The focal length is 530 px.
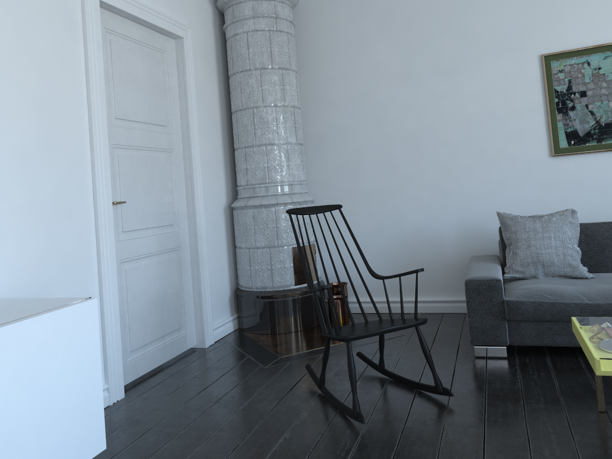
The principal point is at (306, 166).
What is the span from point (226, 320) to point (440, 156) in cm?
222

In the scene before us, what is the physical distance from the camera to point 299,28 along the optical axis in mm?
4869

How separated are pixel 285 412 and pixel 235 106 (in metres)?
2.53

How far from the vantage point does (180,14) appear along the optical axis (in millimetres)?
4066

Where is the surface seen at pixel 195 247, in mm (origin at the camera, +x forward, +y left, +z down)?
(3966, 831, 610)

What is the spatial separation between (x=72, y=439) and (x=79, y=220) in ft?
3.97

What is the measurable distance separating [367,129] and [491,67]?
3.75 feet

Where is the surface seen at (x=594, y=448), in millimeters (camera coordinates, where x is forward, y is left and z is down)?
(2068, -1133, 1107)

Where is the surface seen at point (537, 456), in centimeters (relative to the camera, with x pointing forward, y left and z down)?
(205, -90, 113)

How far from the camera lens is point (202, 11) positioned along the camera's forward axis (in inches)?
173

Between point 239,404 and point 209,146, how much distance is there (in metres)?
2.12

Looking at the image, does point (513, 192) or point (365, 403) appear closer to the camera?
point (365, 403)

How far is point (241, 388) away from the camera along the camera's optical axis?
9.93 feet

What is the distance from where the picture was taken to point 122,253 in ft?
10.7

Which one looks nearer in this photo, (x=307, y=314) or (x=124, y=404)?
(x=124, y=404)

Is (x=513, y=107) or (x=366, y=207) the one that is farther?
(x=366, y=207)

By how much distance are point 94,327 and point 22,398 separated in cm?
39

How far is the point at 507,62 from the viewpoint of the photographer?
4.26m

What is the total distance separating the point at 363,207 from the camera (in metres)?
4.64

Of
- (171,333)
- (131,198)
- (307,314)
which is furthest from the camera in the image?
(307,314)

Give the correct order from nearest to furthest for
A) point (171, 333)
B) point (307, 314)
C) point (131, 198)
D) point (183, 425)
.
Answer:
point (183, 425) < point (131, 198) < point (171, 333) < point (307, 314)

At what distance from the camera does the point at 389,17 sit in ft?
15.1

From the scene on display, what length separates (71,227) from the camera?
2822 millimetres
